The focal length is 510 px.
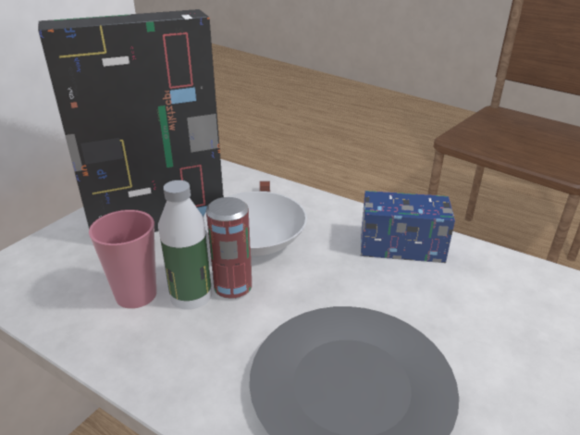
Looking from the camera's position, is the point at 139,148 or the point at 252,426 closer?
the point at 252,426

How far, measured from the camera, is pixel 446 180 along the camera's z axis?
223.7 cm

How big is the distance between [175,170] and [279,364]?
351mm

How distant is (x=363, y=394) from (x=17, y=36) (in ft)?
2.492

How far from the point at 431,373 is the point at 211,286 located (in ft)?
0.992

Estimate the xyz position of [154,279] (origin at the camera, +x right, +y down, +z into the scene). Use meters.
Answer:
(-0.180, 0.083, 0.671)

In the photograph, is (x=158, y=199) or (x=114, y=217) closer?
(x=114, y=217)

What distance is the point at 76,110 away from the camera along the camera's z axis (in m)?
0.677

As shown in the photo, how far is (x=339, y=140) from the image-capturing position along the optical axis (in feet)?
8.520

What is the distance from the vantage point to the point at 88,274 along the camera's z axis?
2.393 ft

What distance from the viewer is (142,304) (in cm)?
67.1

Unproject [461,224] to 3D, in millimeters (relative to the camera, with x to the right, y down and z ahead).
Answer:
(659, 27, 1947)

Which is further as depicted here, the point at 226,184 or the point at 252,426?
the point at 226,184

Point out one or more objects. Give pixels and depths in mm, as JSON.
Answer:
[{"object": "cup", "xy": [127, 258], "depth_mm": 616}, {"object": "plate", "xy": [352, 379], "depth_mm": 570}, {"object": "bottle", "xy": [184, 248], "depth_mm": 615}, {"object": "box", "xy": [406, 226], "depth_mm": 727}]

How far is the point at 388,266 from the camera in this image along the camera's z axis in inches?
29.42

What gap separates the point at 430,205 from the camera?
74.6cm

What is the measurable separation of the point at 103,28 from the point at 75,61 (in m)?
0.056

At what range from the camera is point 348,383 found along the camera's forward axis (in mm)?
565
